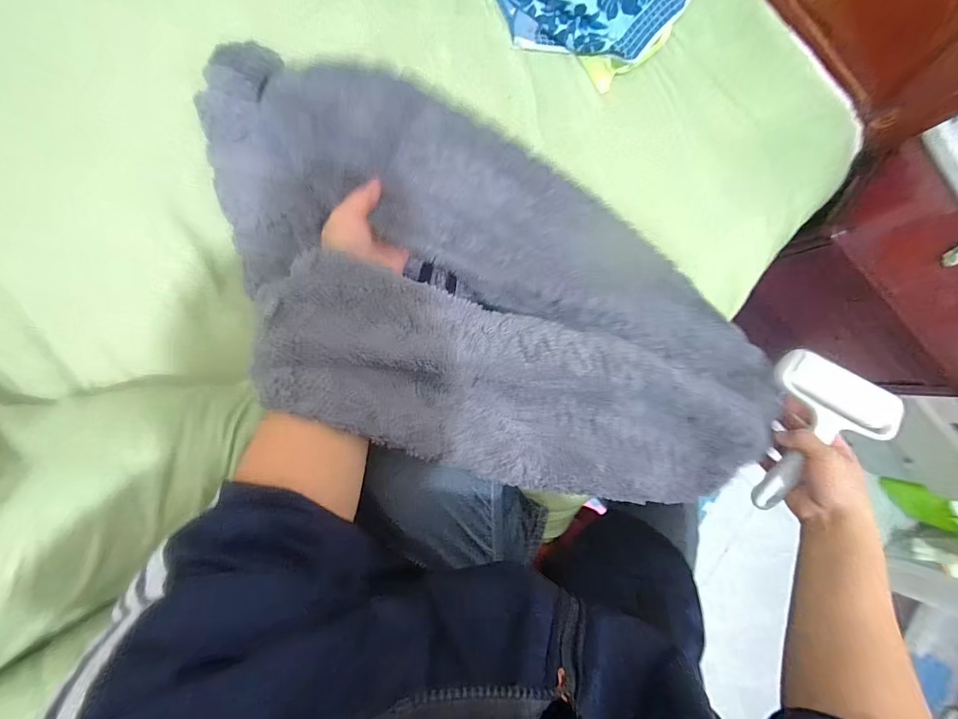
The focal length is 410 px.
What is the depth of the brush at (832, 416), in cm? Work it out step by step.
Opposite edges: (783, 354), (783, 500)
Physical size across the line of sight ≈ 15.7 cm
Apparent size = 500 − 354 = 146 px
Depth = focal length × physical size ÷ apparent size = 410 × 15.7 ÷ 146 = 44.1 cm
